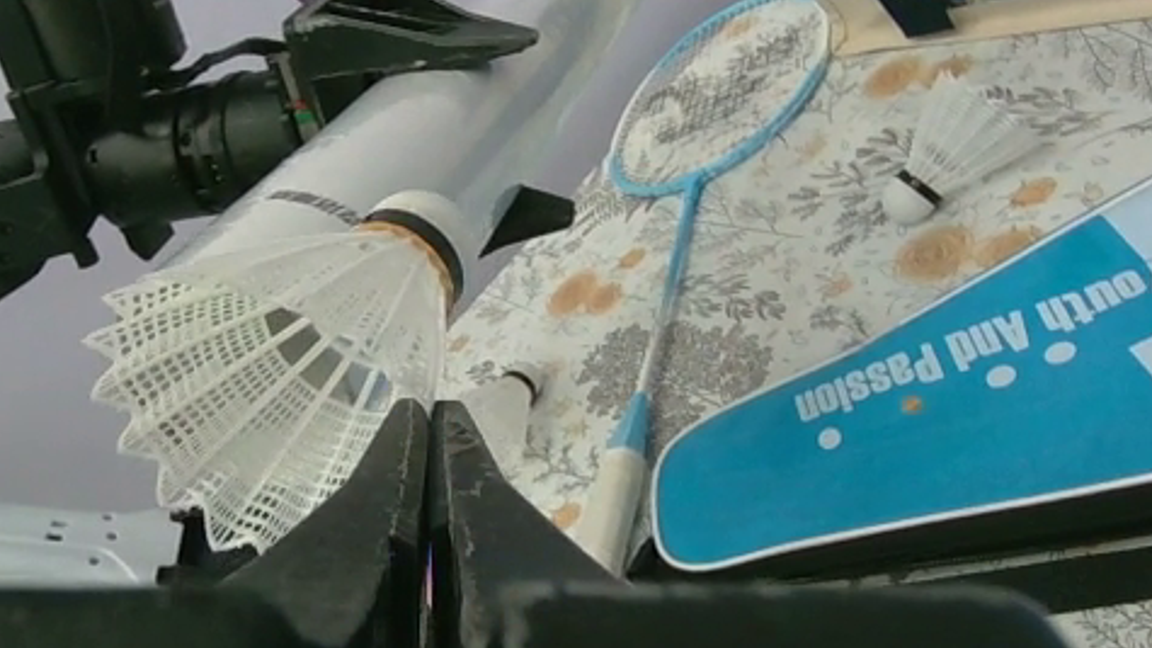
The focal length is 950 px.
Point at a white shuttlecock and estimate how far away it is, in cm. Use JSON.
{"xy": [968, 137], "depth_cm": 48.1}
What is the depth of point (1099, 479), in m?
0.345
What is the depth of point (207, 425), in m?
0.222
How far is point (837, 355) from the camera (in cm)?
50.0
